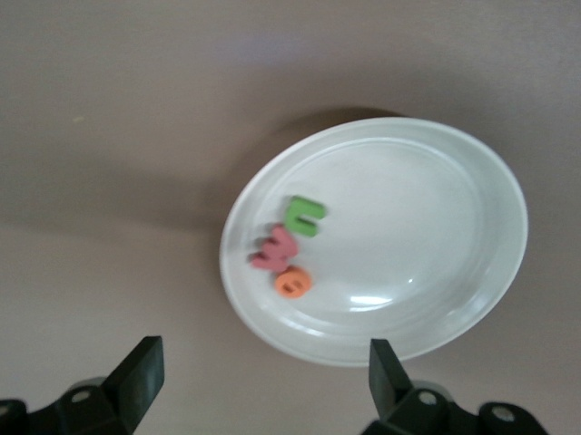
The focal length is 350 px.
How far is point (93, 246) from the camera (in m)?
0.250
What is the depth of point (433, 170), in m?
0.215
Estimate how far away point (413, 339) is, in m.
0.278
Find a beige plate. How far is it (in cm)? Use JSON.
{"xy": [428, 227], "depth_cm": 23.9}
